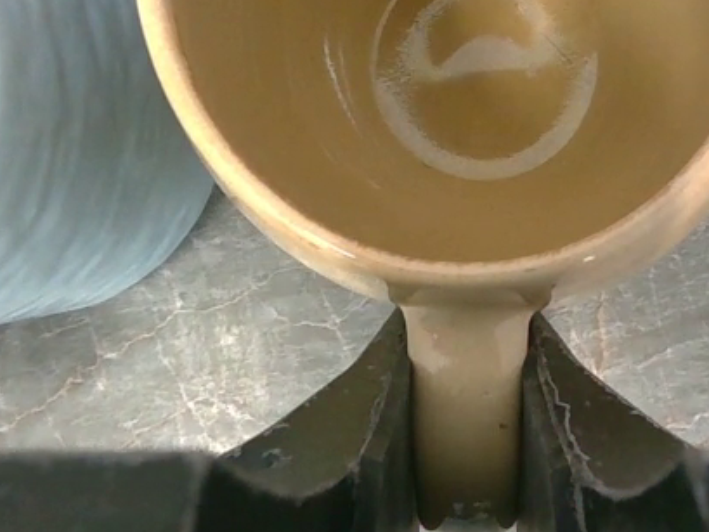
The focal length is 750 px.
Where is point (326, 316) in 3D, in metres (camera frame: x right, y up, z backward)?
(-0.006, -0.013, -0.206)

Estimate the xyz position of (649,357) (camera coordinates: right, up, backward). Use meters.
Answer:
(0.079, -0.025, -0.192)

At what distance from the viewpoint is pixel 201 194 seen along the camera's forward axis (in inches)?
7.69

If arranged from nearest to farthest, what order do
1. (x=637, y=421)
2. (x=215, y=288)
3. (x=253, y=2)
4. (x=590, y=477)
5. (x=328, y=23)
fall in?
(x=590, y=477)
(x=637, y=421)
(x=253, y=2)
(x=328, y=23)
(x=215, y=288)

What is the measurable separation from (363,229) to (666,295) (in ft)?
0.39

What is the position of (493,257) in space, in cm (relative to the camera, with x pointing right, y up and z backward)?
(1.9, 0.1, -10.1)

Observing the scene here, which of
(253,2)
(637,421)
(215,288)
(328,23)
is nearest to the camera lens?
(637,421)

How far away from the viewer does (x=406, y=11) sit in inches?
6.07

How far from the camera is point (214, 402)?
213mm

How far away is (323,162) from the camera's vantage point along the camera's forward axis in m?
0.12

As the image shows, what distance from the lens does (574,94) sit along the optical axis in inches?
5.89

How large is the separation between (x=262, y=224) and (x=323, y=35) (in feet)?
0.17

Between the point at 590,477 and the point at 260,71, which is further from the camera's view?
the point at 260,71

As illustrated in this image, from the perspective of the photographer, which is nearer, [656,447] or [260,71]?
[656,447]

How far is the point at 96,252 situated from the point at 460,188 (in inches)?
3.02

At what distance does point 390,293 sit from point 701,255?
0.12m

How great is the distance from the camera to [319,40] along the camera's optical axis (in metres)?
0.14

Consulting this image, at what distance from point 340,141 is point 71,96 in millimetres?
45

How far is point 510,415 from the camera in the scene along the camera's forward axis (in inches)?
4.35

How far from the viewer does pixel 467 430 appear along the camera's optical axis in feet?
0.36

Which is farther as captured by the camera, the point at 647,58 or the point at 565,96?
the point at 565,96

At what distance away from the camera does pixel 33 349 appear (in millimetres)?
220

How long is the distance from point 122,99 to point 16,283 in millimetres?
39
